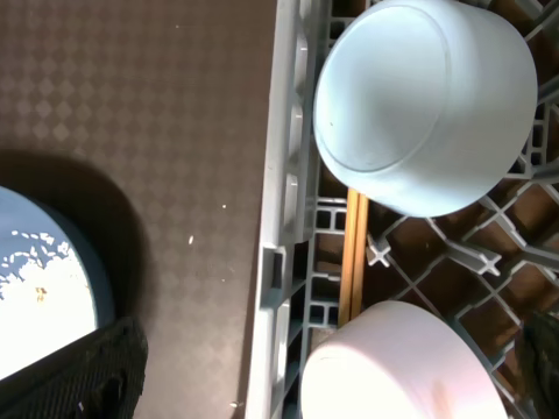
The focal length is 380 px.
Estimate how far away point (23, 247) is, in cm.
30.1
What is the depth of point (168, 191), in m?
0.29
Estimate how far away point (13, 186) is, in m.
0.31
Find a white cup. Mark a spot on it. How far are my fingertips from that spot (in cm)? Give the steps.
Where the fingertips would meet: pixel (324, 346), depth ~ 9.5 cm
White cup: pixel (427, 92), depth ~ 16.4 cm
Ahead = object depth - fingertip depth = 16.4 - 9.5 = 6.9 cm
Right of the fingertips ~ 4.5 cm
Down from the fingertips ~ -8.5 cm
Distance = sqrt(ahead**2 + right**2 + down**2) = sqrt(6.9**2 + 4.5**2 + (-8.5)**2) = 11.8 cm
